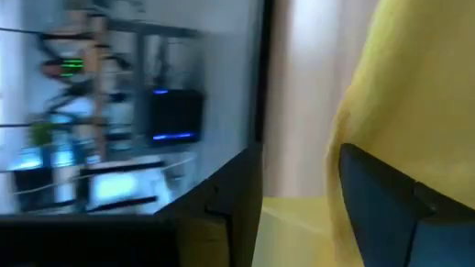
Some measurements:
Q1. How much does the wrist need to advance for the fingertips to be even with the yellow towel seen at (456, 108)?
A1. 1.6 cm

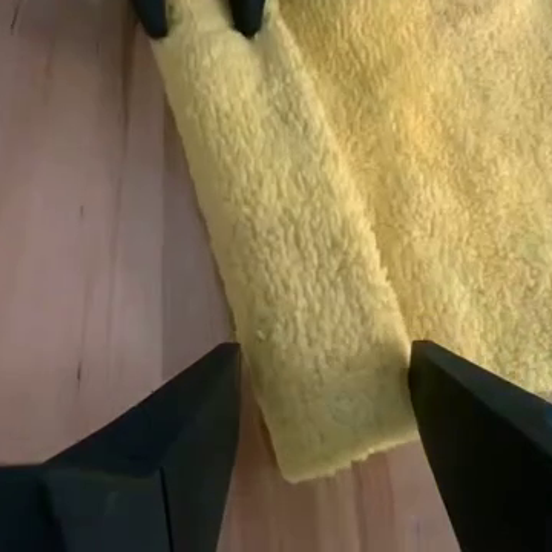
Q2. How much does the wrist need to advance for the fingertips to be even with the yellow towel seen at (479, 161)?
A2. 5.8 cm

